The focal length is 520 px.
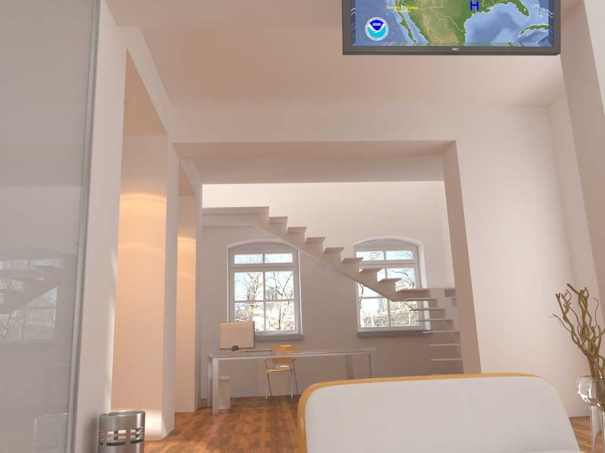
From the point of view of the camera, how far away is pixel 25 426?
2.18 m

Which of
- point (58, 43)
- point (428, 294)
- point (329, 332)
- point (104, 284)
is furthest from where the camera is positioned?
point (329, 332)

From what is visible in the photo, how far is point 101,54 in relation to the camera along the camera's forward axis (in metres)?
3.25

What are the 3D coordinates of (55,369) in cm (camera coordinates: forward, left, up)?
(251, 118, -69)

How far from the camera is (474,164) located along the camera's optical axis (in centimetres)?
583

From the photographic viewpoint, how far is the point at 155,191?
17.5 ft

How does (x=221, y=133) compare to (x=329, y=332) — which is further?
(x=329, y=332)

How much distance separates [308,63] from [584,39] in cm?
235

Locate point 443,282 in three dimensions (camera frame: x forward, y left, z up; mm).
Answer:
(9538, -2565, -1027)

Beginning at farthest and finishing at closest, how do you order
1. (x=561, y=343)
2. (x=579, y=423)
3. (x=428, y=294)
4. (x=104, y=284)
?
(x=428, y=294) → (x=561, y=343) → (x=579, y=423) → (x=104, y=284)

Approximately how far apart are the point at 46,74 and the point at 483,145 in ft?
15.5

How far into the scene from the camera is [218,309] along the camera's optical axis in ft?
30.1

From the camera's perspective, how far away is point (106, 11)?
3.39 m

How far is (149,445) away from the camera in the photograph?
179 inches

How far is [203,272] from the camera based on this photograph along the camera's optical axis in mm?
9309

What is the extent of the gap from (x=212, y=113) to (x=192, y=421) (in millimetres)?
3498

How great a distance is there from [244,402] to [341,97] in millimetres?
4841

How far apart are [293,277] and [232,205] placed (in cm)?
175

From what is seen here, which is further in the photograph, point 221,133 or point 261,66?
point 221,133

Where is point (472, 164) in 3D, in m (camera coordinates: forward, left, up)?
(5.83, -1.89, 0.69)

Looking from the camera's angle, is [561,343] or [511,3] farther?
[561,343]

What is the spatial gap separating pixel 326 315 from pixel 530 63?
5.53m

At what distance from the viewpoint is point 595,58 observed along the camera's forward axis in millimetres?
3405
